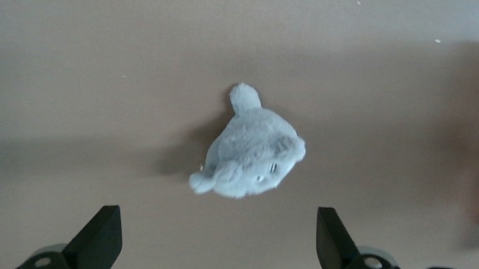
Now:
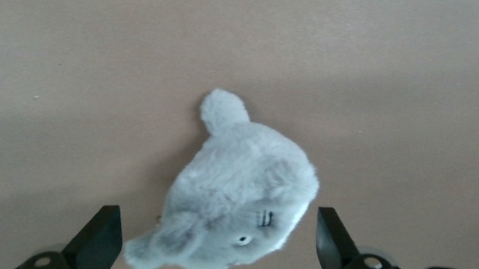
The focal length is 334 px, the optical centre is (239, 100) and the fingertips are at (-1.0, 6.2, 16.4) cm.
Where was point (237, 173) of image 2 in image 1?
[261, 140]
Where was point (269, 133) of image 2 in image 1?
[276, 117]
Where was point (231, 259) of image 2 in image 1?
[250, 189]
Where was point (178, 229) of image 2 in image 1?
[229, 169]
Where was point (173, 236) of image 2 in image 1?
[226, 173]
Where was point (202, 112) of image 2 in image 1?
[231, 98]
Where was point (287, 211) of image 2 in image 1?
[285, 164]
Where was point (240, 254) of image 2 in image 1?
[255, 187]
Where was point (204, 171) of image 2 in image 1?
[240, 138]
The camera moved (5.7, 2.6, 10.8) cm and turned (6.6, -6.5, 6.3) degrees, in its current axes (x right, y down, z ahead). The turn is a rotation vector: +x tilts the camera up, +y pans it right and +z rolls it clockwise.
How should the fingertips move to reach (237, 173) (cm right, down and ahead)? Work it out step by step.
In image 1: (261, 140)
Lens distortion: small
Corrected for the turn = (261, 140) rotated by (-6.6, 6.5, -6.3) degrees = (307, 176)
Shift in x = 307 − 237 = 70 px
Pixels from centre = 307 − 239 = 68 px
Depth = (focal length × move right − pixels from centre × move ahead) / shift = (334 × 5.7 − 68 × 10.8) / 70 = (1903.8 − 734.4) / 70 = 1169.4 / 70 = 16.7 cm
Right of the camera = (x − centre x) × depth / focal length = (237 − 239) × 16.7 / 334 = -0.1 cm
Down from the camera = (y − centre y) × depth / focal length = (173 − 100) × 16.7 / 334 = 3.6 cm
From the fingertips = (right, down, depth) − fingertips = (-0.1, 3.6, 16.7) − (-1.0, 6.2, 16.4) = (0.9, -2.6, 0.3) cm
Between the fingers? no
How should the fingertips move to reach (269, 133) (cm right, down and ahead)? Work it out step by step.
In image 1: (276, 117)
Lens distortion: small
Corrected for the turn = (276, 117) rotated by (-6.6, 6.5, -6.3) degrees = (320, 150)
Shift in x = 320 − 269 = 51 px
Pixels from centre = 320 − 239 = 81 px
Depth = (focal length × move right − pixels from centre × move ahead) / shift = (334 × 5.7 − 81 × 10.8) / 51 = (1903.8 − 874.8) / 51 = 1029 / 51 = 20.2 cm
Right of the camera = (x − centre x) × depth / focal length = (269 − 239) × 20.2 / 334 = 1.8 cm
Down from the camera = (y − centre y) × depth / focal length = (133 − 100) × 20.2 / 334 = 2.0 cm
From the fingertips = (right, down, depth) − fingertips = (1.8, 2.0, 20.2) − (-1.0, 6.2, 16.4) = (2.8, -4.2, 3.8) cm
Between the fingers? no
